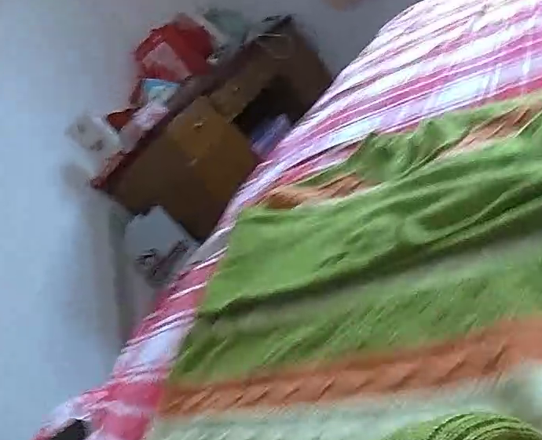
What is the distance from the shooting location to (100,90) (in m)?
2.201

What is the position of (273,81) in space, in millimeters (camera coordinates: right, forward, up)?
(-17, 2257, 659)

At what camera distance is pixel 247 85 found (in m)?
2.096

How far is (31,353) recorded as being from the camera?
1.690 meters

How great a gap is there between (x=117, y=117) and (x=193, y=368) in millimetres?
1946

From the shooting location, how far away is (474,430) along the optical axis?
0.094m

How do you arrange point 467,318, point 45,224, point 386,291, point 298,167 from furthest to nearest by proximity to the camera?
point 45,224 > point 298,167 > point 386,291 > point 467,318

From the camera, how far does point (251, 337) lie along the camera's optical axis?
386 millimetres

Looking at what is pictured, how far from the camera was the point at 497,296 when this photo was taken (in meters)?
0.231

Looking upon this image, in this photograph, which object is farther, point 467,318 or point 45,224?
point 45,224

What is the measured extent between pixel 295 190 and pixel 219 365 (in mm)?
224

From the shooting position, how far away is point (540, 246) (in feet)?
0.772

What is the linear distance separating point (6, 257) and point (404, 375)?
1.886 m

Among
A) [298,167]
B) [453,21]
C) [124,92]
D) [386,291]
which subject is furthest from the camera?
[124,92]

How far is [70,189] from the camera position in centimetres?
199.6

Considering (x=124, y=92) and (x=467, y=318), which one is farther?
(x=124, y=92)

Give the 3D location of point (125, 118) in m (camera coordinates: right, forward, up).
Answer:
(-0.689, 2.149, 0.486)

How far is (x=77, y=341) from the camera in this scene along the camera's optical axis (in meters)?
1.828

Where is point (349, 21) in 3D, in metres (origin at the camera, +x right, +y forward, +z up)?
(0.322, 2.252, 0.999)

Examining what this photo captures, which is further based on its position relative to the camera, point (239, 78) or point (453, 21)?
point (239, 78)

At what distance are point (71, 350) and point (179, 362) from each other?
5.226 ft

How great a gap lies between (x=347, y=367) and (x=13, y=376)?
1.766 m

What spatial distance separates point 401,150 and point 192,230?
5.306 ft
